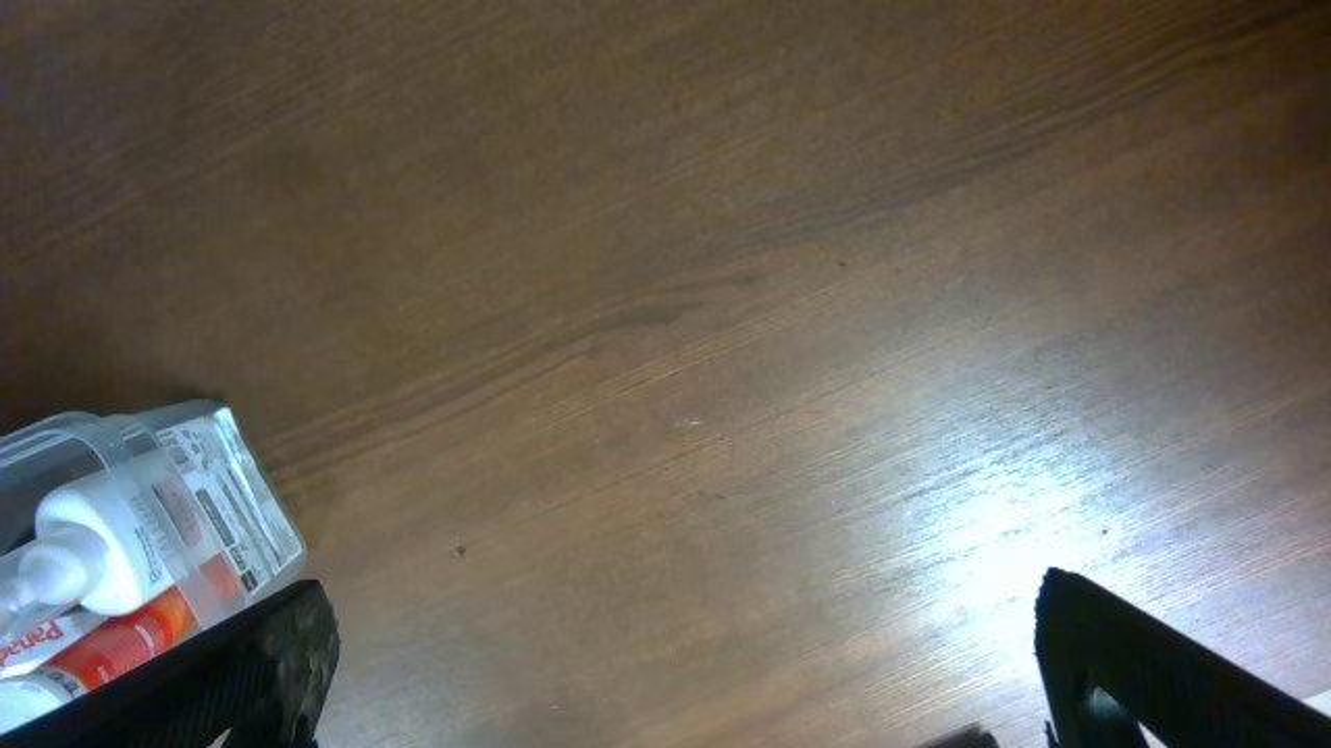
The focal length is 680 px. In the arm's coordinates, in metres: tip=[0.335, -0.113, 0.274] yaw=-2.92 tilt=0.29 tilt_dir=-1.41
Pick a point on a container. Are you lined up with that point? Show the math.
Container: pixel (198, 489)
Spot straight below the gripper: (653, 361)
Offset right in the picture ≈ -0.221 m
Offset up in the picture ≈ -0.057 m
Picture right, in the arm's axes = (cos(yaw), sin(yaw)) = (cos(-2.92), sin(-2.92)) = (-0.976, -0.220)
Picture up, in the arm's axes = (-sin(yaw), cos(yaw)) = (0.220, -0.976)
Move = offset right × picture right + offset up × picture up = -0.221 × (-0.976, -0.220) + (-0.057) × (0.220, -0.976) = (0.203, 0.104) m
Target = tip + move = (0.335, -0.113) + (0.203, 0.104) = (0.538, -0.009) m
Distance to move = √(0.203² + 0.104²) = 0.228 m
Lined up (within 0.02 m)? 0.228 ≥ 0.02, so no
